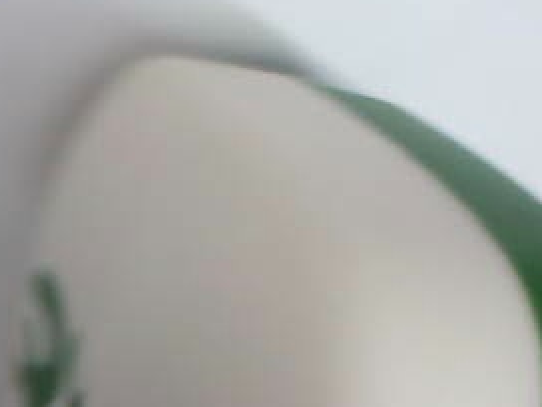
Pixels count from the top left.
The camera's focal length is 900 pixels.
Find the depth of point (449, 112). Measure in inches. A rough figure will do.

7in

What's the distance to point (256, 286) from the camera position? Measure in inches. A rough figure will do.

4in

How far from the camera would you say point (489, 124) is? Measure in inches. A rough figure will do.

7in

